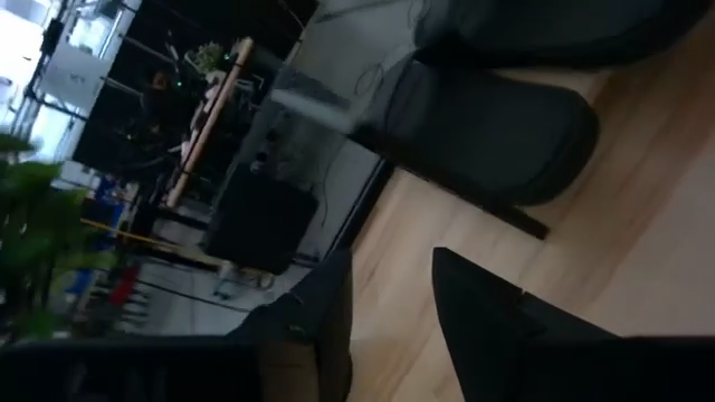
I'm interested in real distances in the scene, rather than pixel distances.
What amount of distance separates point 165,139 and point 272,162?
862mm

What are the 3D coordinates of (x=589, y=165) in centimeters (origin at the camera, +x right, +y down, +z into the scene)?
(16.7, -2.8, 26.2)

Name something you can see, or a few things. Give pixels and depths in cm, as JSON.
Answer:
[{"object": "black slides", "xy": [491, 123], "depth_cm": 24.8}]

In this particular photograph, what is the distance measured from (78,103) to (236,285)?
7.128 feet

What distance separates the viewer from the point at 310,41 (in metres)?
4.344

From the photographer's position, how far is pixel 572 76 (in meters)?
0.242

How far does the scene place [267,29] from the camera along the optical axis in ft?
14.320

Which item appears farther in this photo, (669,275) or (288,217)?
(288,217)

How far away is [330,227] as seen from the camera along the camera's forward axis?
2.328m

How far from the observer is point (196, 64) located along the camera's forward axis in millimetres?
2392

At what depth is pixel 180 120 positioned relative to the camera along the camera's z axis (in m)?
2.941

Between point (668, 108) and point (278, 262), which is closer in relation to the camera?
point (668, 108)

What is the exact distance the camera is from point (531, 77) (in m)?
0.264

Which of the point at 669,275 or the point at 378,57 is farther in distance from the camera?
the point at 378,57

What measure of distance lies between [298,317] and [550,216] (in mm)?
259

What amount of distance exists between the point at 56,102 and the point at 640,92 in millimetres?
4140

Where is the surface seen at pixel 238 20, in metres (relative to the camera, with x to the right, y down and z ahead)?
(-1.412, -2.134, 4.180)

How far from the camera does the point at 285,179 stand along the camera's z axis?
3.098m
